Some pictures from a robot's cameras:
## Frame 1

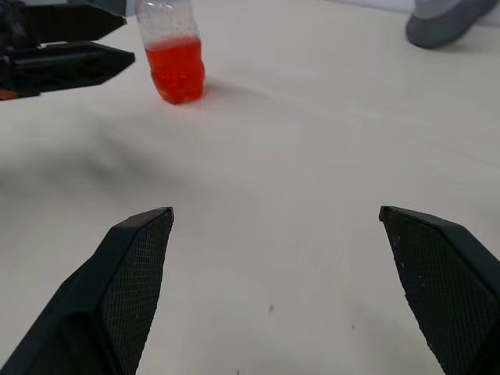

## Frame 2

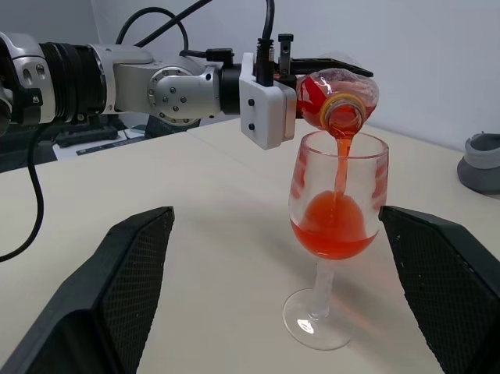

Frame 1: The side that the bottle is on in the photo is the left.
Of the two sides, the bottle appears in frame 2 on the right.
